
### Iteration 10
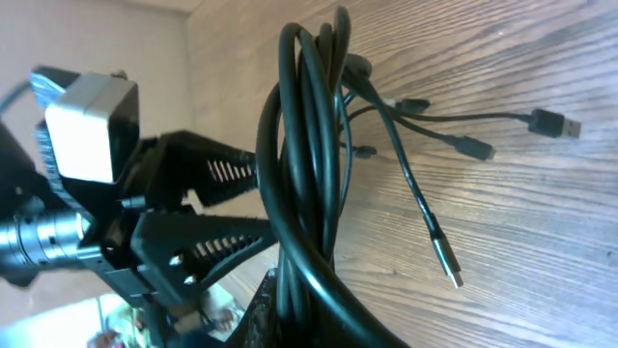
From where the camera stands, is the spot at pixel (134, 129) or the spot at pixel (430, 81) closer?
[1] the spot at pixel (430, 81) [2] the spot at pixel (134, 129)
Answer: [2] the spot at pixel (134, 129)
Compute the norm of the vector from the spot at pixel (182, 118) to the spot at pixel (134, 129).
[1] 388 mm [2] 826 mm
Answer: [2] 826 mm
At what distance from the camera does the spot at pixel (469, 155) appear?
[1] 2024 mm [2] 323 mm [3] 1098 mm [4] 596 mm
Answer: [2] 323 mm
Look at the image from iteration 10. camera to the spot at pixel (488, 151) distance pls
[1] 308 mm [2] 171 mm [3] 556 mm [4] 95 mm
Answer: [1] 308 mm

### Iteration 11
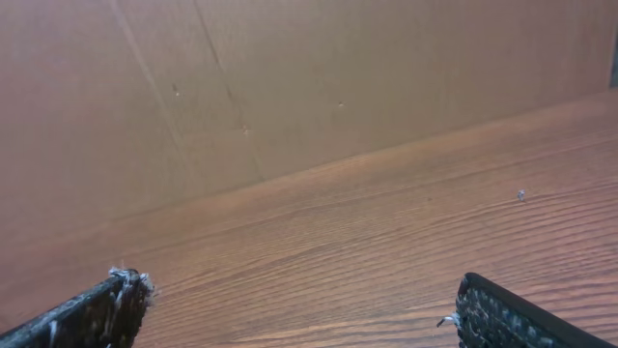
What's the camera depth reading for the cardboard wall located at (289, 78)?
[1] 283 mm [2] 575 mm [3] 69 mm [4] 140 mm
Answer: [2] 575 mm
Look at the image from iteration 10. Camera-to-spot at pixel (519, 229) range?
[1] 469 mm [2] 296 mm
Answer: [2] 296 mm
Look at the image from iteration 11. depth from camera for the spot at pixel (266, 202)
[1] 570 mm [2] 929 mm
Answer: [1] 570 mm
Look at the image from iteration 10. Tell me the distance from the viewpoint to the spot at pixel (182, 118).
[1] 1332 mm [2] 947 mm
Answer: [2] 947 mm
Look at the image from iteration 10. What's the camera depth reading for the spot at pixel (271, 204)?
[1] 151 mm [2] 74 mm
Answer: [2] 74 mm
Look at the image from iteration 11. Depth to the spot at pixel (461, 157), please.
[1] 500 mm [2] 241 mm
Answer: [1] 500 mm
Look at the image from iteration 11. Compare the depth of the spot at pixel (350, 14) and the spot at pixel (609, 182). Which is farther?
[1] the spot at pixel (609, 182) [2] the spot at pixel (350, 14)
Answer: [2] the spot at pixel (350, 14)
